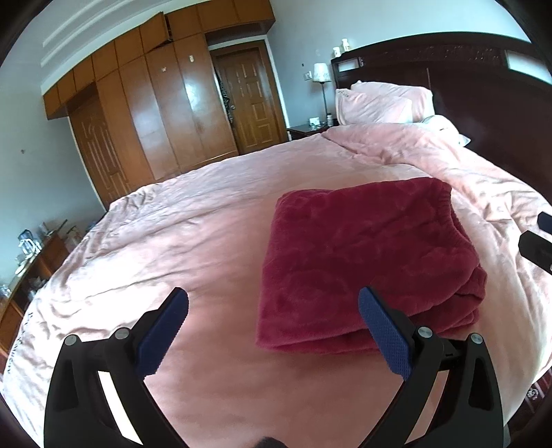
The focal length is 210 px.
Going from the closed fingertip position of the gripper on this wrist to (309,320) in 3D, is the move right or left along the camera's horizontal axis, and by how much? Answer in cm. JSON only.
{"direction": "right", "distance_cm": 3.7}

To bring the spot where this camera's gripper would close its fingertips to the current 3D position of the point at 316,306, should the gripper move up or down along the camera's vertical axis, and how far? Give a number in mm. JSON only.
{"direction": "down", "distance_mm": 46}

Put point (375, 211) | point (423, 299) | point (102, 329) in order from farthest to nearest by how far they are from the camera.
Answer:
point (102, 329)
point (375, 211)
point (423, 299)

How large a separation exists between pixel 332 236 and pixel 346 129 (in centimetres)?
103.0

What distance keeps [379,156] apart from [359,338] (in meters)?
0.793

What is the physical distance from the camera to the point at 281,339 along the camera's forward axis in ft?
0.661

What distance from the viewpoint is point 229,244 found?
447 mm

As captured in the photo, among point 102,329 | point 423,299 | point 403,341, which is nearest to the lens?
point 403,341

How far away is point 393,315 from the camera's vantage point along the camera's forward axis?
2.98 inches

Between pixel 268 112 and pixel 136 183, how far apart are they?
2.360 m

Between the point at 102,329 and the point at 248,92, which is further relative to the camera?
the point at 248,92

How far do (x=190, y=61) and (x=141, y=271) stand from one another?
8.613 ft

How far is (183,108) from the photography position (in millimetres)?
2142

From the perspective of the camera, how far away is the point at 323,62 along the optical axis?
1.463 metres

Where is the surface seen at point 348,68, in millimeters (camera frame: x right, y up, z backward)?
(567, 1191, -1184)

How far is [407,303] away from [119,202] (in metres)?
1.768

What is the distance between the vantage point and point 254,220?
0.501 m

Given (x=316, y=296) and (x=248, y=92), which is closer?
(x=316, y=296)

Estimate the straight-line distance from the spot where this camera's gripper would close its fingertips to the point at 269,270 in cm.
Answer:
12.4

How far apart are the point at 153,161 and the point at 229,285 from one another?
2686mm

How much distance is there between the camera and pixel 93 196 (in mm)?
2722

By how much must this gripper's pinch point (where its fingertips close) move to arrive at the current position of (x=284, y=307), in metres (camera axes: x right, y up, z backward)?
(0.012, -0.051, -0.087)

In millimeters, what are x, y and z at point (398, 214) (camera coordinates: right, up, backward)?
(172, 18, -256)

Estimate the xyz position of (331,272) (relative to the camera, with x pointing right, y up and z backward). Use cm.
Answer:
(6.7, -5.1, -23.6)

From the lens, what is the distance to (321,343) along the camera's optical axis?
205 mm

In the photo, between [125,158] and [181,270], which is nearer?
[181,270]

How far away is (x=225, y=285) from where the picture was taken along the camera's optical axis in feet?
1.173
